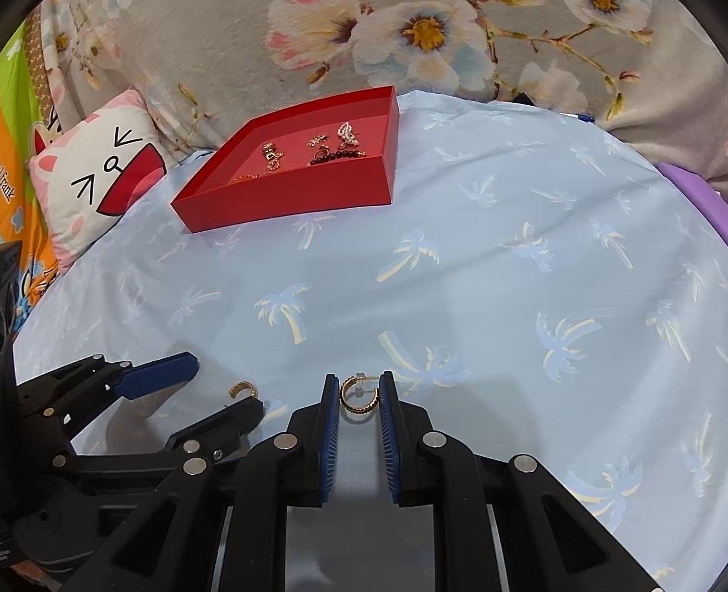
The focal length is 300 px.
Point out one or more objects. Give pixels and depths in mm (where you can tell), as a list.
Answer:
- red tray (286, 204): 268 mm
- cat-face pillow (99, 179)

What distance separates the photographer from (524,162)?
0.867ft

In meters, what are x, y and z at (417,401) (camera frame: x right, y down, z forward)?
(0.026, 0.050, 0.133)

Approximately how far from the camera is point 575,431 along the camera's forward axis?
103 mm

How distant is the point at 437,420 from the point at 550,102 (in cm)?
52.3

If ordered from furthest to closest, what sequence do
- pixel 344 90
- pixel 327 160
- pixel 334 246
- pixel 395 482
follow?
pixel 344 90 > pixel 327 160 > pixel 334 246 > pixel 395 482

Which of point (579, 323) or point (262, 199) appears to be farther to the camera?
point (262, 199)

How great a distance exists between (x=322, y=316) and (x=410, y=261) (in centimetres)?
7.0

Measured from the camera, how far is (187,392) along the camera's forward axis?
0.515 feet

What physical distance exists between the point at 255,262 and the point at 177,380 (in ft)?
0.39

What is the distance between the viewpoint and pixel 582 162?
0.851ft

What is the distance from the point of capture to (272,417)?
13.9cm

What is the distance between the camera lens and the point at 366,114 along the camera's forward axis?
1.297 ft

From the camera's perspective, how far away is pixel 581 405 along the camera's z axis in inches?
4.33

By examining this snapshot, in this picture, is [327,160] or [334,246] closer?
[334,246]

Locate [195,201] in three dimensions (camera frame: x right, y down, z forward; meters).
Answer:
(-0.178, -0.103, 0.270)

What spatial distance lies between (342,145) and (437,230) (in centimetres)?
20.2

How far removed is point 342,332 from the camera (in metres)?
0.17
